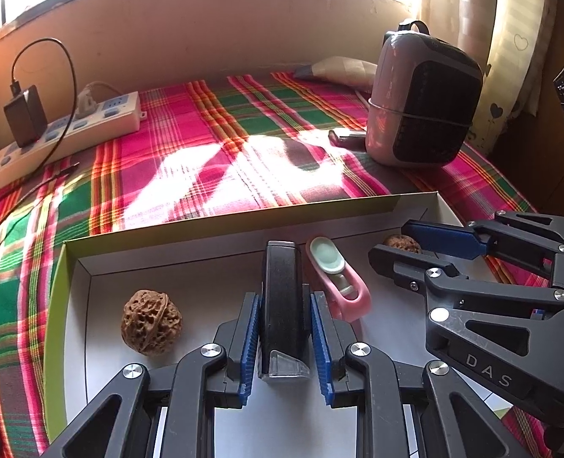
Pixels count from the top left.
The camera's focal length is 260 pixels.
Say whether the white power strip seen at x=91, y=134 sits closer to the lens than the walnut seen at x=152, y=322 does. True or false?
False.
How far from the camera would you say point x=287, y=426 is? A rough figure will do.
In camera coordinates, point x=287, y=426 has a depth of 96 mm.
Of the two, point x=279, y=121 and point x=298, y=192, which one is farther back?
As for point x=279, y=121 and point x=298, y=192, the farther away is point x=279, y=121.
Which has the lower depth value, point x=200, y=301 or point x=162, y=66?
Measured from the camera, the closer of point x=200, y=301 and point x=162, y=66 is point x=200, y=301.
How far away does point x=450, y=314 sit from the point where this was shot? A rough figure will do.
From where the picture was taken, point x=450, y=314 is about 83 mm away.
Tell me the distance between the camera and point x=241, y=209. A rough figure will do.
The scene depth at point x=241, y=209 is 180 mm.
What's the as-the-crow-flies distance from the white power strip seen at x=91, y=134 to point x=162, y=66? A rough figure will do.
As the crow flies, the white power strip seen at x=91, y=134 to point x=162, y=66 is 193 mm.
